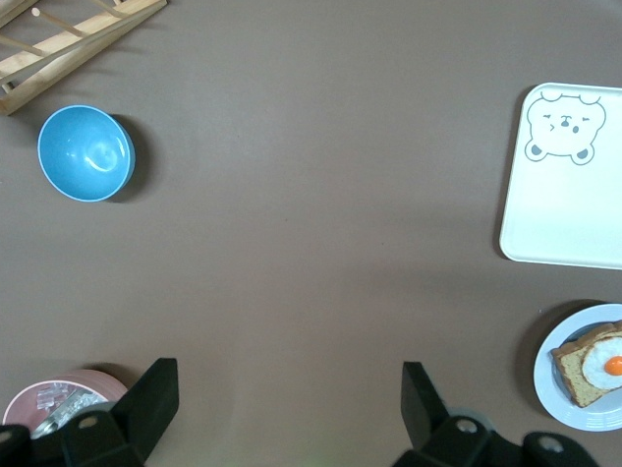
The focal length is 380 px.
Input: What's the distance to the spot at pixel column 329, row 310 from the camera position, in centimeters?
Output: 62 centimeters.
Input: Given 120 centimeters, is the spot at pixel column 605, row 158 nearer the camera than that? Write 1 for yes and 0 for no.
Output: 1
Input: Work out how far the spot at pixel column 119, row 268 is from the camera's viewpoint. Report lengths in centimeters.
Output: 63 centimeters.
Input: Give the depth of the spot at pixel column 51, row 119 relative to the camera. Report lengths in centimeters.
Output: 54 centimeters.
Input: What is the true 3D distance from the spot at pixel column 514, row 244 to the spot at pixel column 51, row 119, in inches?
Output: 28 inches.
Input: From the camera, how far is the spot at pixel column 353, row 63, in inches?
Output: 22 inches.
